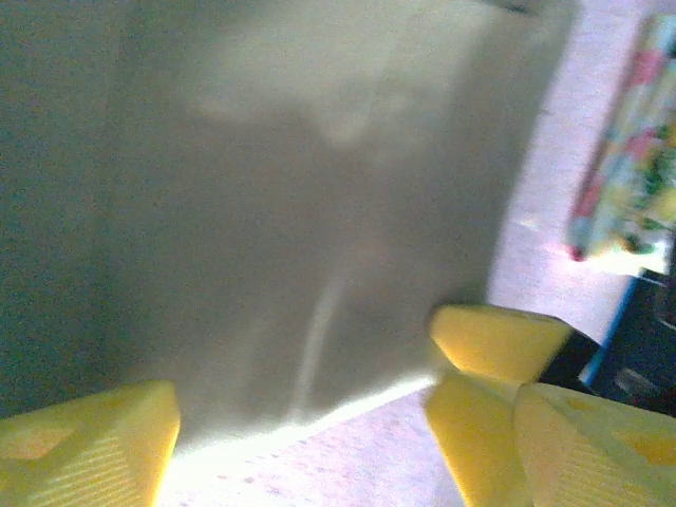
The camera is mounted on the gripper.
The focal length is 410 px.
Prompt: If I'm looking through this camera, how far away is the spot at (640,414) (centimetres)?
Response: Maybe 7.3 cm.

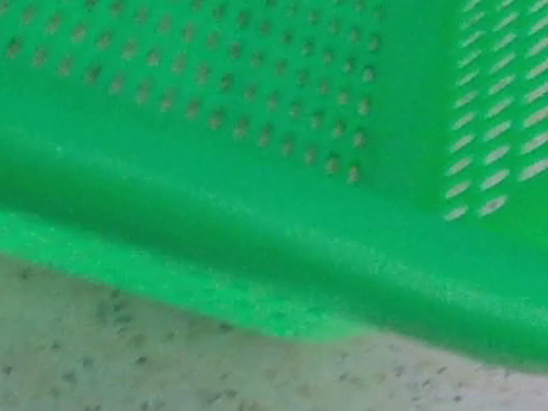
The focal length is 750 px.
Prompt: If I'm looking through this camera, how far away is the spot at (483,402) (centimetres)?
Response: Maybe 18.7 cm.

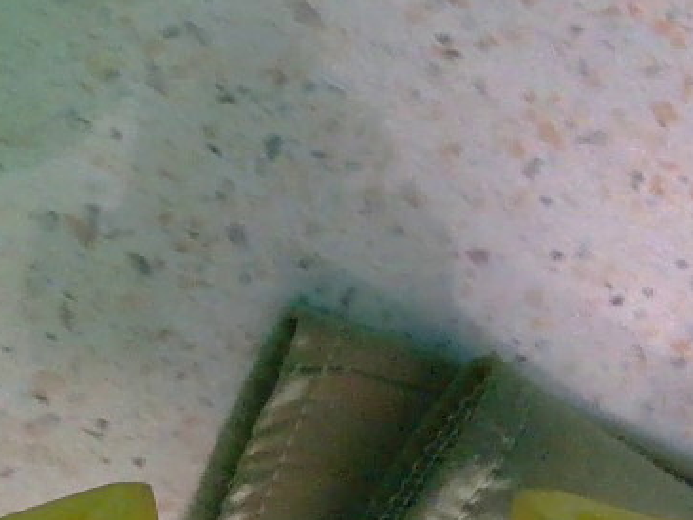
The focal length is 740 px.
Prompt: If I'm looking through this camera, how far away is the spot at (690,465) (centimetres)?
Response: Maybe 13.3 cm.

